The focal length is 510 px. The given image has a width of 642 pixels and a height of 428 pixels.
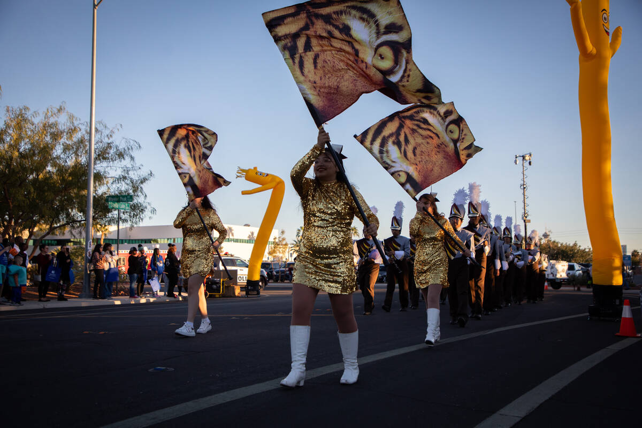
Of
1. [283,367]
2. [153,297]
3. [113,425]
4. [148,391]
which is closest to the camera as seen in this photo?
[113,425]

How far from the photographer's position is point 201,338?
681cm

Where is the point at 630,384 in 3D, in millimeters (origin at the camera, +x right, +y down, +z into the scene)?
(2566, 1417, 4215)

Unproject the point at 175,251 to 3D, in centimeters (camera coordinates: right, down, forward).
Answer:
(-519, 135, 1816)

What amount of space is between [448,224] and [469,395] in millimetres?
3805

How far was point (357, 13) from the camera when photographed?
4910 mm

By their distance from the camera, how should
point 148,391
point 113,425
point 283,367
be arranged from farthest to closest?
point 283,367
point 148,391
point 113,425

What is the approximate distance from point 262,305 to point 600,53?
9.86 m

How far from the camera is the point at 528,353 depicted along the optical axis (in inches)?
226

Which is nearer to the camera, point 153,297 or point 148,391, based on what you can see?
point 148,391

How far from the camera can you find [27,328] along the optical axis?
315 inches

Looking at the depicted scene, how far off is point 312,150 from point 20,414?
276cm

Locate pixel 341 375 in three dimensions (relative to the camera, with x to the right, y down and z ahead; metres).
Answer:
(0.18, 1.43, 4.49)

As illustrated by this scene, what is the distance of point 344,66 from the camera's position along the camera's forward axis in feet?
16.6

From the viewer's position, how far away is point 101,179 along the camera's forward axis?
82.2 ft

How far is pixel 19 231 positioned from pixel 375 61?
23331 millimetres

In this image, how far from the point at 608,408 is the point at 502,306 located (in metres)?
12.0

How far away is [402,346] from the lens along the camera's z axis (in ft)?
20.5

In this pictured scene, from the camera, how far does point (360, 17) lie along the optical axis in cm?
492

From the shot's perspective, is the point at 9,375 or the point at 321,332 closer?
the point at 9,375

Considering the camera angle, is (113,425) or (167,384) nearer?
(113,425)

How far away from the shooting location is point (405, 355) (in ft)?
18.4

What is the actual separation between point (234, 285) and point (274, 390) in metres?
16.7
